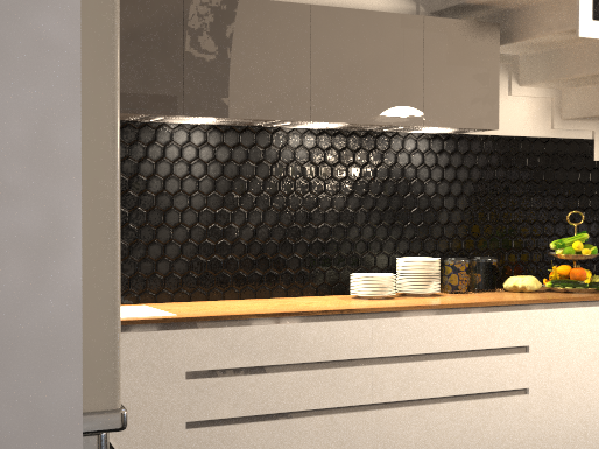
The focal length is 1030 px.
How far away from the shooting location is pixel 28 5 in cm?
48

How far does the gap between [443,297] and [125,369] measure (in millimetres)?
1693

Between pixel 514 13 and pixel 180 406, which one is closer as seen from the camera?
pixel 180 406

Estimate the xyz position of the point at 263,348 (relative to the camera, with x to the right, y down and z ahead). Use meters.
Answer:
(-0.15, 0.52, 4.30)

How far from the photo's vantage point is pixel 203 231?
15.8 feet

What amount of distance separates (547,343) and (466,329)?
482mm

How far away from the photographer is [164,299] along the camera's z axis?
4.73 metres

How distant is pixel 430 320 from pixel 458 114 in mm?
1043

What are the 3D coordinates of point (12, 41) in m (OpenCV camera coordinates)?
(-0.13, -0.08, 0.47)

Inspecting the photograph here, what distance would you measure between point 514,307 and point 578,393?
58cm

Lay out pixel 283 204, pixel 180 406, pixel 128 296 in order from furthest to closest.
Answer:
pixel 283 204 → pixel 128 296 → pixel 180 406

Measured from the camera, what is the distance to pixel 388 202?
206 inches

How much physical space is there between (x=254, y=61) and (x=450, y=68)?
103 centimetres

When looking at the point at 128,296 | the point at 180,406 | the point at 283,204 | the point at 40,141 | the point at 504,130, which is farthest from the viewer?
the point at 504,130

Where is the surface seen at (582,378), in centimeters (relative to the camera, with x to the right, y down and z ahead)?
(140, 76, 506)

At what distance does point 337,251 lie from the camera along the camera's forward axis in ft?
16.8

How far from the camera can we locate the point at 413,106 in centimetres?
490

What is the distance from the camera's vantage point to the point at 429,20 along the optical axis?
4.93 meters

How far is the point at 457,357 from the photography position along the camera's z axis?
4753mm

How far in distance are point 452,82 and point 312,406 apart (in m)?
1.72

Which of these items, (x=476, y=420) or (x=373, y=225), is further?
(x=373, y=225)

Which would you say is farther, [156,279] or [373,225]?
[373,225]

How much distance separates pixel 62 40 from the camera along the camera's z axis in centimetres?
48
